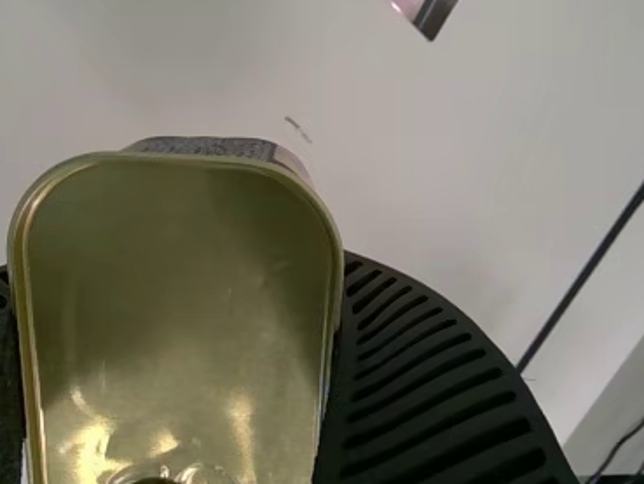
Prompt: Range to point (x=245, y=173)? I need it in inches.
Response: 4.2

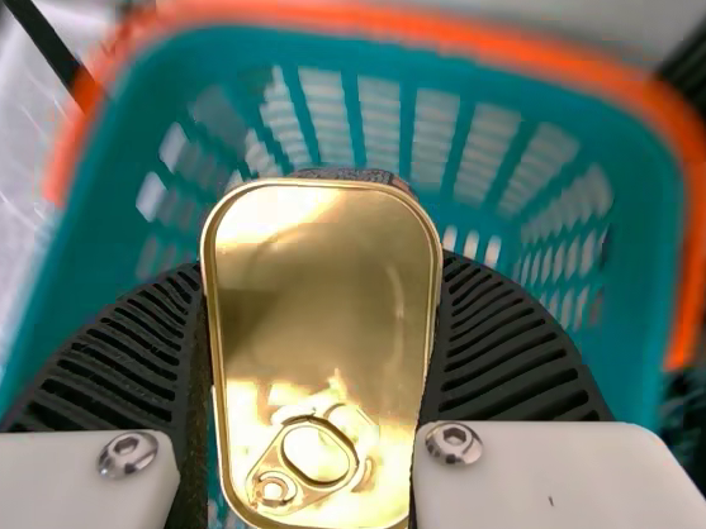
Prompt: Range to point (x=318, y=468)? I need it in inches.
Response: 4.9

